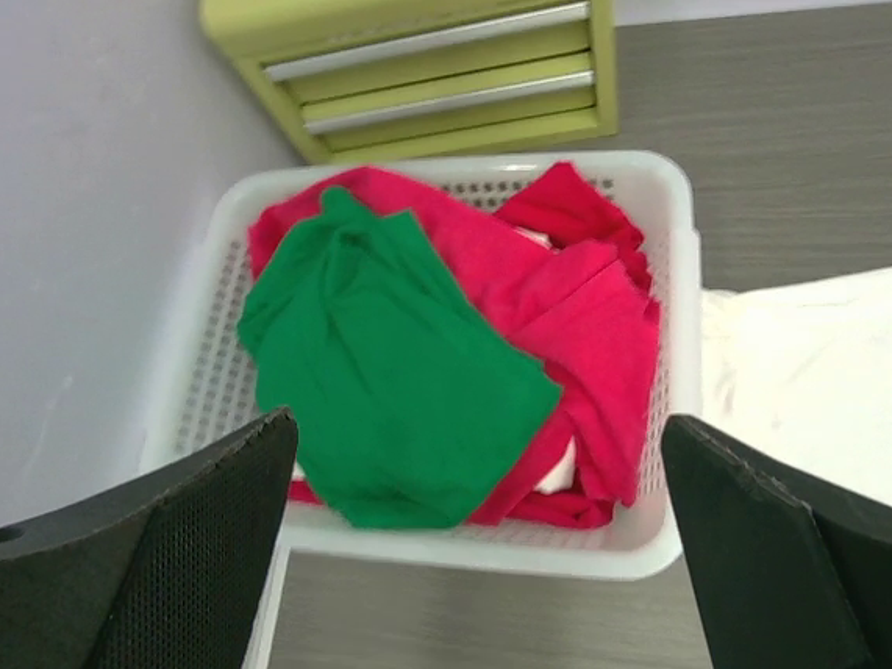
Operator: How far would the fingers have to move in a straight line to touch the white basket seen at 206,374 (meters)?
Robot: Distance is 0.353 m.
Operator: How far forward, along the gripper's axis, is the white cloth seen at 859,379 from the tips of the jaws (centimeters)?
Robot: That'd be 16.8 cm.
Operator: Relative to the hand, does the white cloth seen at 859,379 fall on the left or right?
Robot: That's right.
